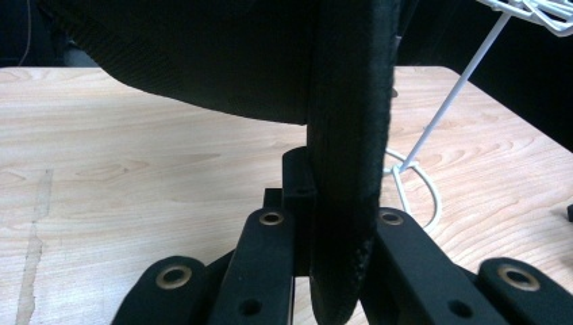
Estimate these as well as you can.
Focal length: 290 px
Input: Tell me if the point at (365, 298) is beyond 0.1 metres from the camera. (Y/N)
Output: N
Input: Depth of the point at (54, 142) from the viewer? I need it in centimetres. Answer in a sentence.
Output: The point at (54, 142) sits 28.5 centimetres from the camera.
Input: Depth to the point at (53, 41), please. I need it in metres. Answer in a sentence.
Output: In this image, the depth of the point at (53, 41) is roughly 1.175 metres.
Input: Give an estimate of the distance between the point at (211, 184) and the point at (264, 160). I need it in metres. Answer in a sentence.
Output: The straight-line distance between the point at (211, 184) and the point at (264, 160) is 0.067 metres.
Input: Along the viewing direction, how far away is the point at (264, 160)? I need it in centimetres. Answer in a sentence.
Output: In this image, the depth of the point at (264, 160) is roughly 32.7 centimetres.
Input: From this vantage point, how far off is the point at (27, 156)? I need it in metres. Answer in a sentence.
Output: Measured from the camera, the point at (27, 156) is 0.268 metres away.
